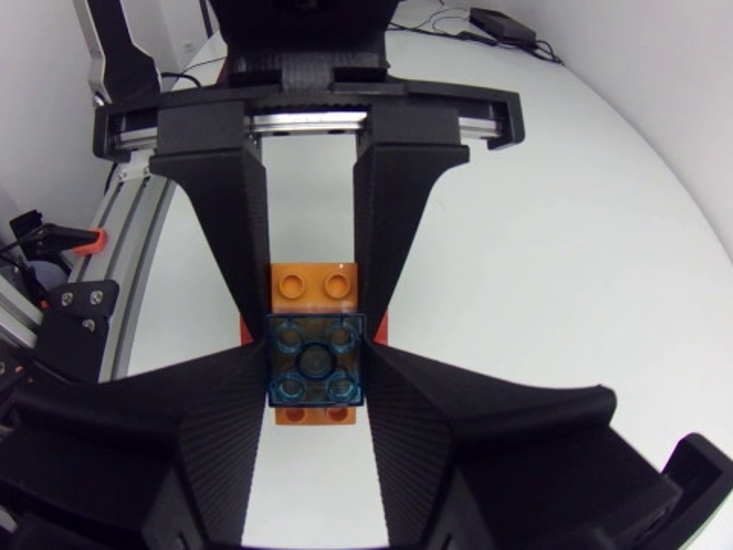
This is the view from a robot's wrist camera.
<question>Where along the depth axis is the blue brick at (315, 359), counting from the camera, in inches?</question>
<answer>It's about 4.5 inches away.</answer>
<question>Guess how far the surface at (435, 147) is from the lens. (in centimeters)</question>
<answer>I'd say 9.8 centimeters.</answer>
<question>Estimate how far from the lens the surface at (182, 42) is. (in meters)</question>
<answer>Depth: 2.037 meters.</answer>
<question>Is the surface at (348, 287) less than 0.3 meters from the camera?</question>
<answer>yes</answer>
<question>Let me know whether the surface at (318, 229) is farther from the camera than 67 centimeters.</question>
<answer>no</answer>
